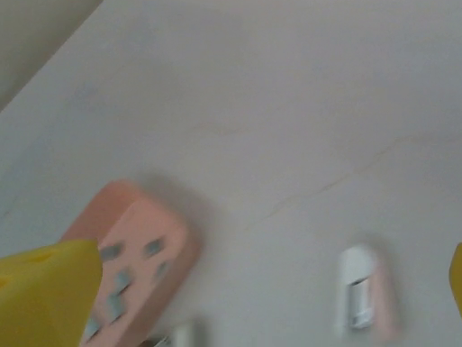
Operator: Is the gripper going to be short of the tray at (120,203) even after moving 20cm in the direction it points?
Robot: Yep
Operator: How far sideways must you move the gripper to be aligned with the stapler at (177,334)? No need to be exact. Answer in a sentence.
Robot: Measured left/right from the fingertips, the stapler at (177,334) sits 9cm left.
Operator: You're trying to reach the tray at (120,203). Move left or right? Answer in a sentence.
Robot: The side of the gripper that the tray at (120,203) is on is the left.
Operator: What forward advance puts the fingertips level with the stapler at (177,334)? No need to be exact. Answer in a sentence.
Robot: Measured along the approach axis, the fingertips are short of the stapler at (177,334) by 13cm.
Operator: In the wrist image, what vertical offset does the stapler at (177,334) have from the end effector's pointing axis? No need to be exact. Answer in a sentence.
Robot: In the wrist camera image, the vertical offset of the stapler at (177,334) from the gripper's pointing line is 23cm down.
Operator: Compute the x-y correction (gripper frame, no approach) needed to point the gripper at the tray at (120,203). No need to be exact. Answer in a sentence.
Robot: To line the gripper up with the tray at (120,203) in its own frame, it should move 18cm left and 19cm down.
